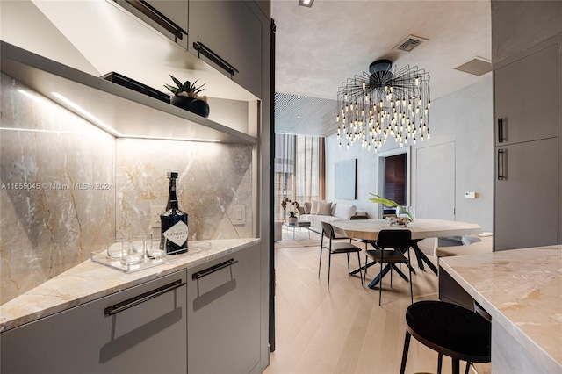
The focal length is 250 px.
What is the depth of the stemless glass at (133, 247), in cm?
107.5
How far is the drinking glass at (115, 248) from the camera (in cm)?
109.7
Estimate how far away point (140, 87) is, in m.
0.972
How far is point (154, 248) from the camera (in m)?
1.173
